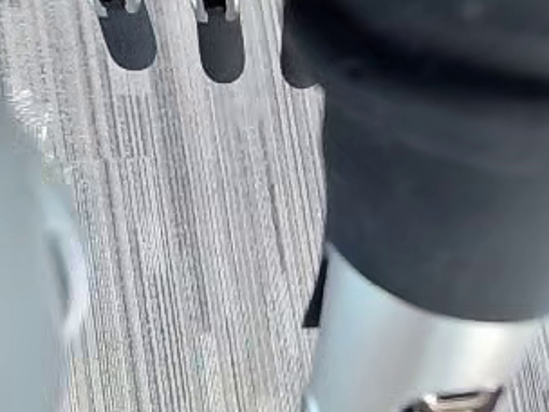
Between pixel x=535, y=383 and pixel x=228, y=335, the one that lies farther from the camera is pixel x=535, y=383.
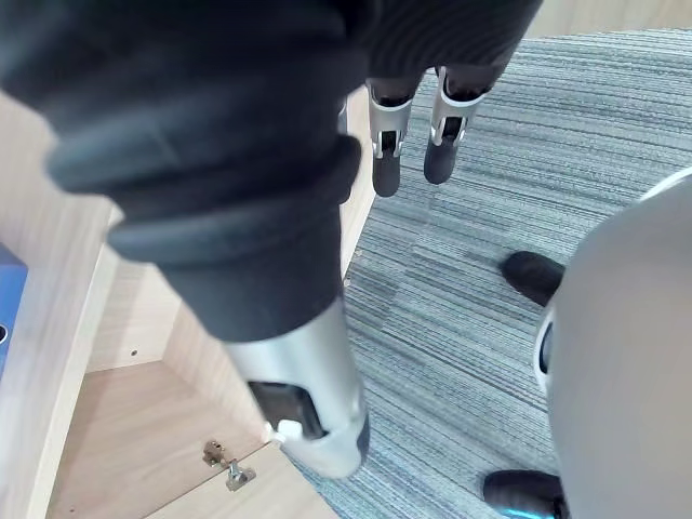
Between pixel x=200, y=377 and pixel x=461, y=486, the one that lies farther from the camera is pixel x=200, y=377.
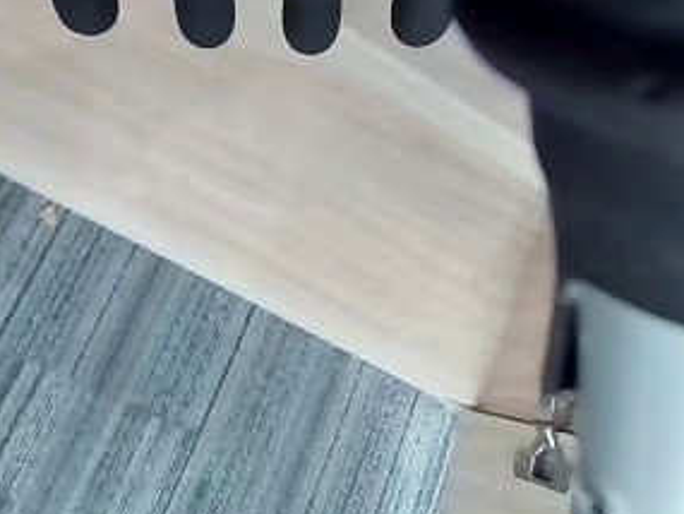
Between pixel x=306, y=1 and pixel x=543, y=481, the one that lies farther from the camera is pixel x=543, y=481.
